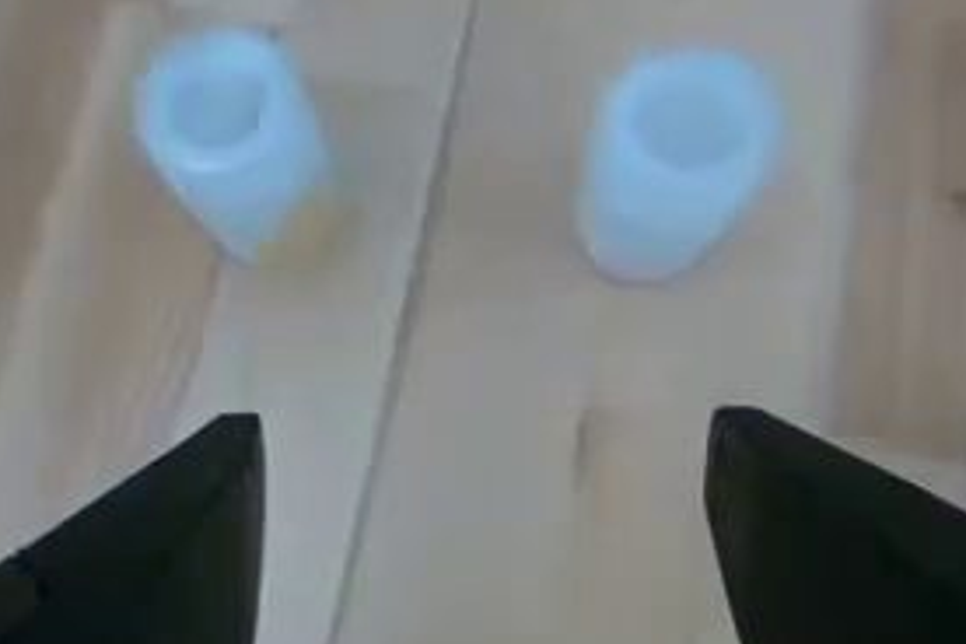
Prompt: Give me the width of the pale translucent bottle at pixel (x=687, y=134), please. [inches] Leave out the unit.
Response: 1.2

